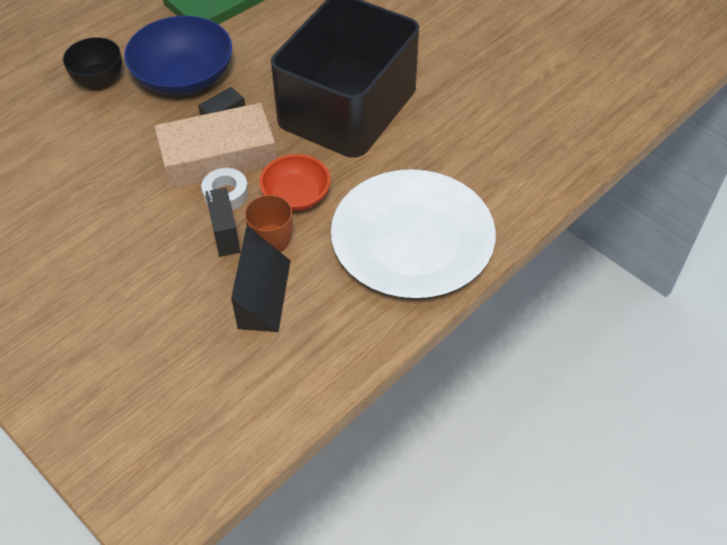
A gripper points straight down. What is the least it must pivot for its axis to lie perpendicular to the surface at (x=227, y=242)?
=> 90 deg
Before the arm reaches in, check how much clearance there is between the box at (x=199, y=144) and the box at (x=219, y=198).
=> 0.06 m
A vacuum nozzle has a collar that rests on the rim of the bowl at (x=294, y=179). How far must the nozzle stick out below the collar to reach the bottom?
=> 0.02 m
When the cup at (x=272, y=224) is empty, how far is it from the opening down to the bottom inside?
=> 0.05 m
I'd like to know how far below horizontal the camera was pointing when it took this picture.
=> 54 deg
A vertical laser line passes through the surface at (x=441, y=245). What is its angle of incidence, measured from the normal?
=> 0 deg
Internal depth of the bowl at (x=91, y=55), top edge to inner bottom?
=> 0.04 m
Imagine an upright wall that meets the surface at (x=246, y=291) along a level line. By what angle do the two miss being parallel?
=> 37 deg
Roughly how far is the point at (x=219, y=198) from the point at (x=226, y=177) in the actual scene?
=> 0.08 m
